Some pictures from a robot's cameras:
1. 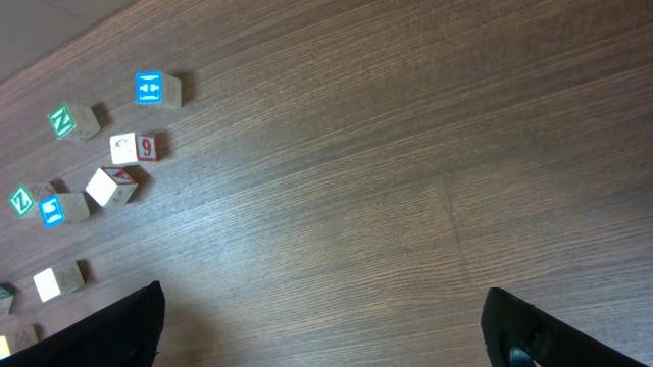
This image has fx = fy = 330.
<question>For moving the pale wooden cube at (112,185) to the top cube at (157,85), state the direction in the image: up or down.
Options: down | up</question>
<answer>up</answer>
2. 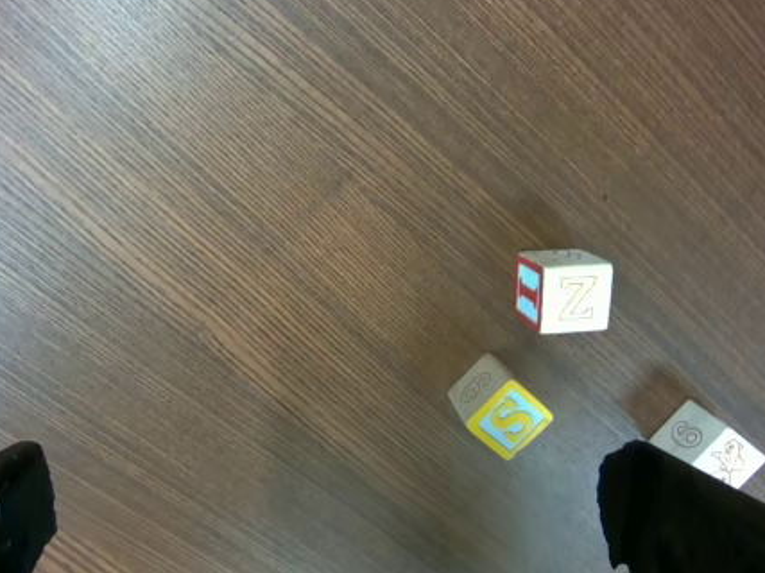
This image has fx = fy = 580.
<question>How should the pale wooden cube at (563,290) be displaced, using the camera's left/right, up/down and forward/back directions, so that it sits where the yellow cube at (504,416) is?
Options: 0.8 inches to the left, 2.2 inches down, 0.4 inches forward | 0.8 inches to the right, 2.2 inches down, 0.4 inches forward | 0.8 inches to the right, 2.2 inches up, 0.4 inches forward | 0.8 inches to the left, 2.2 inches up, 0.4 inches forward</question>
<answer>0.8 inches to the left, 2.2 inches down, 0.4 inches forward</answer>
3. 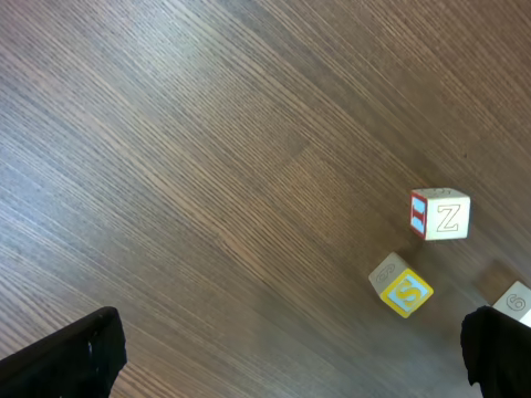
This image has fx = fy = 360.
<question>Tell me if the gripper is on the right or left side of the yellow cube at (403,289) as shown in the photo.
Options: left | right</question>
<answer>left</answer>
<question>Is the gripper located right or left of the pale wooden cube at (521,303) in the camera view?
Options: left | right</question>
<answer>left</answer>
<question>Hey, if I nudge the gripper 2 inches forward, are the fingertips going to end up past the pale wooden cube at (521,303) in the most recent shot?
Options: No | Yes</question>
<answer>No</answer>
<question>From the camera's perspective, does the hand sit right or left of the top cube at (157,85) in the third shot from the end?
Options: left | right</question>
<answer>right</answer>
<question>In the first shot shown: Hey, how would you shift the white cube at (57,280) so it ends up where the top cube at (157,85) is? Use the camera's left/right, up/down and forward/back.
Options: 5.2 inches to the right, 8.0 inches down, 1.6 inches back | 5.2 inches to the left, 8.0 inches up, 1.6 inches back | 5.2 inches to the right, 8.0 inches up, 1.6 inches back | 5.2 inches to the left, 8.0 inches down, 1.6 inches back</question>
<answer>5.2 inches to the right, 8.0 inches up, 1.6 inches back</answer>
